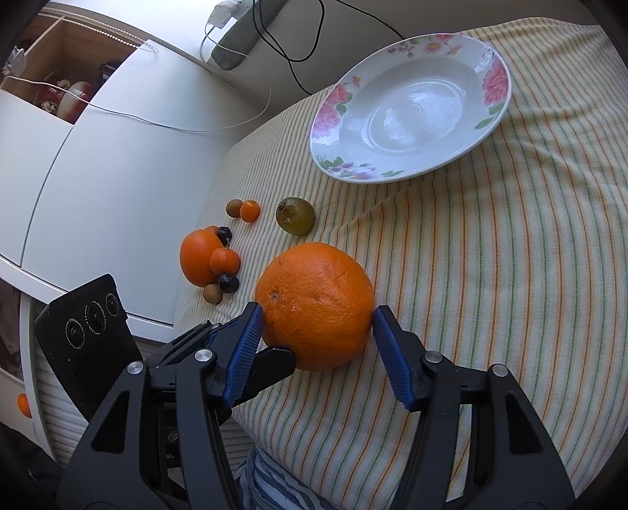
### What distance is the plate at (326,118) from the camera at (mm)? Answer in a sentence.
The distance from the camera to the plate at (326,118) is 206 millimetres.

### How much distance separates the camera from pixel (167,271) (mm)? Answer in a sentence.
The camera is separated from pixel (167,271) by 441 millimetres.

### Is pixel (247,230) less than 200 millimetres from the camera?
Nope.

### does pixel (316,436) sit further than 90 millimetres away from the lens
Yep.

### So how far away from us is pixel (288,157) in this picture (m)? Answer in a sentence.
Measured from the camera, pixel (288,157) is 0.289 metres away.

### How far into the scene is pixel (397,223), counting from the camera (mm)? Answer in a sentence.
Seen from the camera, pixel (397,223) lies at a depth of 150 millimetres.

